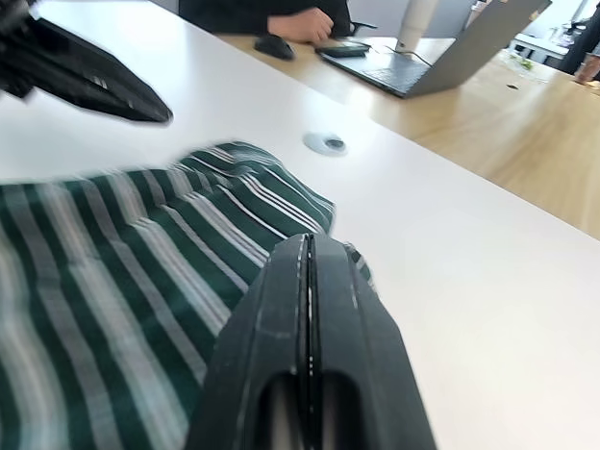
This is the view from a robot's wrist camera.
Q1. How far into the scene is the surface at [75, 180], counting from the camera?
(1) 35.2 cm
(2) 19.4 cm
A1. 2

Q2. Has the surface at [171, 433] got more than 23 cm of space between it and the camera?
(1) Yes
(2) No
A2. 2

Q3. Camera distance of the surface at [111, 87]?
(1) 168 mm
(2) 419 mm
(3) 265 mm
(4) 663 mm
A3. 1

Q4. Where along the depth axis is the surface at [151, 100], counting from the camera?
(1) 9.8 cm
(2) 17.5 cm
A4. 2

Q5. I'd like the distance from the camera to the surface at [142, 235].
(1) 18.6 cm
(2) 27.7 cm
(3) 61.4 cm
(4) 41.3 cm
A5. 1

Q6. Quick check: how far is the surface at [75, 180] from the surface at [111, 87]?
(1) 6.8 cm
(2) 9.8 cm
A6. 1

